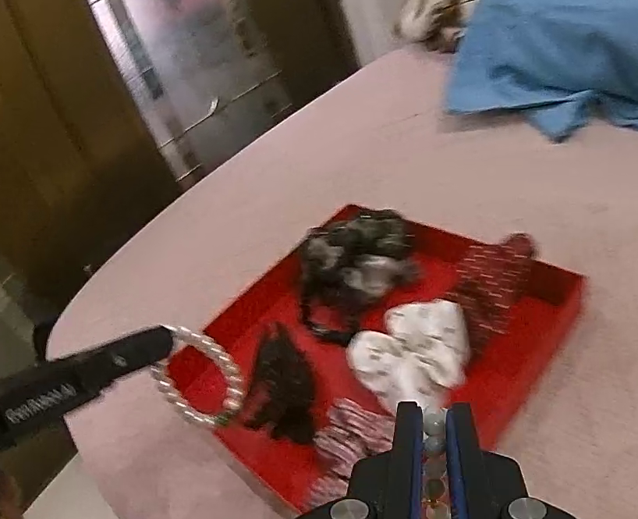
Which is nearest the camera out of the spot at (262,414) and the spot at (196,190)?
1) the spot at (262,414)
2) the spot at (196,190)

1) the spot at (262,414)

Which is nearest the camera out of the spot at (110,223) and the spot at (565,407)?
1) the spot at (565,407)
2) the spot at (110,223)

1) the spot at (565,407)

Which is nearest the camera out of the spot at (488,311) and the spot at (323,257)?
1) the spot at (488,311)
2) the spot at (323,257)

1) the spot at (488,311)

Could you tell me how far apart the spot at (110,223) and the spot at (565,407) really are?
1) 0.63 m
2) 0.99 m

2) 0.99 m

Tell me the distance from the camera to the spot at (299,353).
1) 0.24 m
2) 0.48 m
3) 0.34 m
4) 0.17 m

3) 0.34 m

